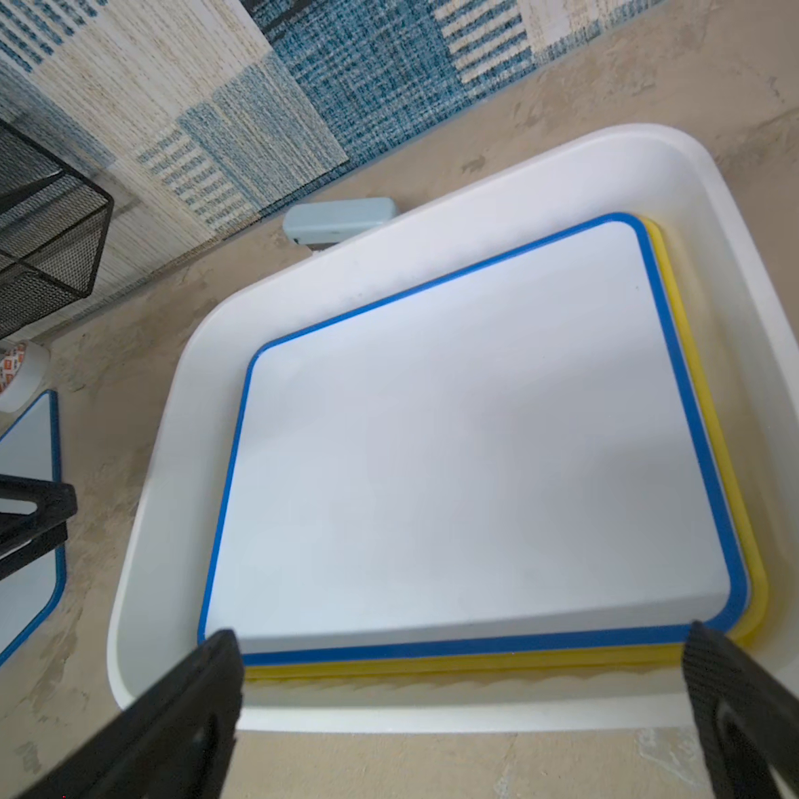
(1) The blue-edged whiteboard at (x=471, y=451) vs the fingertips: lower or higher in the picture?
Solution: The blue-edged whiteboard at (x=471, y=451) is higher in the picture.
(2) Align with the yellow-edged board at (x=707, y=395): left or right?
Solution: Hmm, right.
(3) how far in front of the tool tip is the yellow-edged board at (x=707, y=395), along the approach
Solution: The yellow-edged board at (x=707, y=395) is 13.7 centimeters ahead.
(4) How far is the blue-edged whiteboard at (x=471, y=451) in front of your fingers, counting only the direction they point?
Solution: The blue-edged whiteboard at (x=471, y=451): 16.0 centimeters.
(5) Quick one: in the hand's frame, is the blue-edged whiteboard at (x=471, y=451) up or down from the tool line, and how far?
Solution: Shift 5.2 centimeters down.
